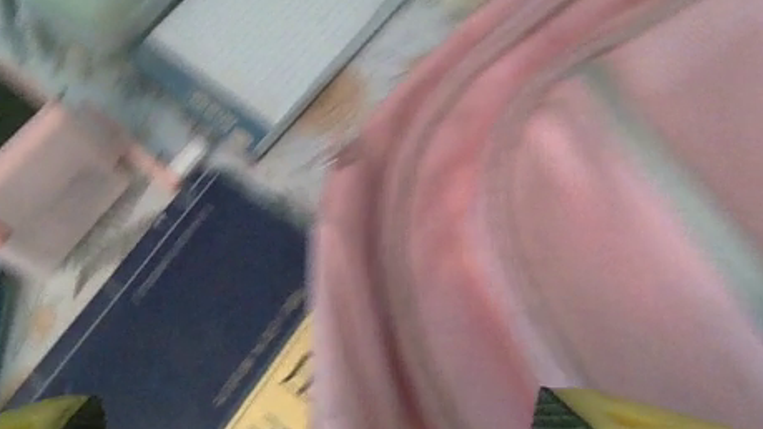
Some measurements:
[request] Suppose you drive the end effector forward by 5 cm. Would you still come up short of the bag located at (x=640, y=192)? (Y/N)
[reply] Y
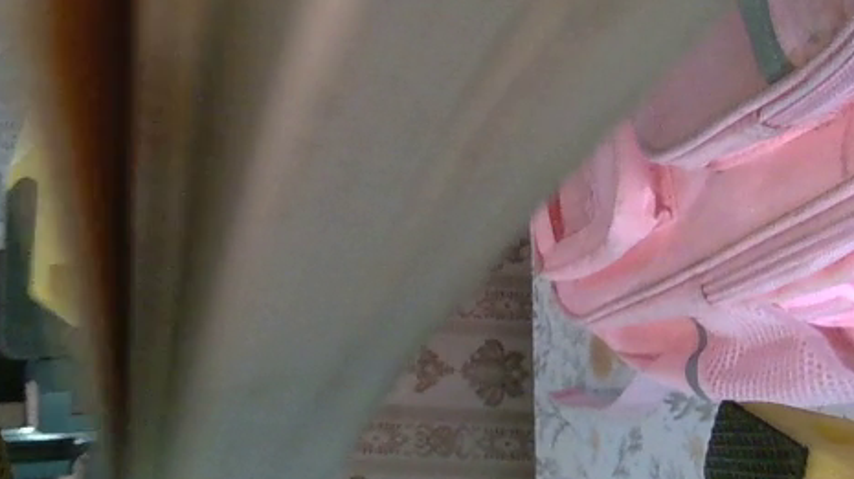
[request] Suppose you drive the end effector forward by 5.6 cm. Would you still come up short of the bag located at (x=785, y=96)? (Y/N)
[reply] Y
